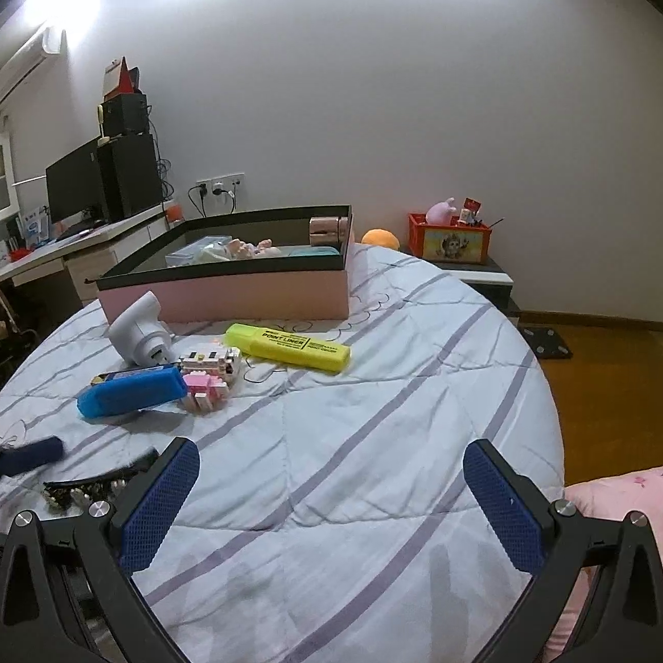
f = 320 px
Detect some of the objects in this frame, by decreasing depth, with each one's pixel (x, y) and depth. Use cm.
- red storage box: [454, 242], 113.5 cm
- orange round object: [376, 237], 110.4 cm
- pink box: [307, 287], 26.4 cm
- yellow highlighter: [266, 343], 23.0 cm
- white plastic object: [137, 335], 21.9 cm
- white toy block figure: [223, 362], 20.5 cm
- pink toy block figure: [205, 391], 19.2 cm
- blue highlighter: [119, 393], 17.8 cm

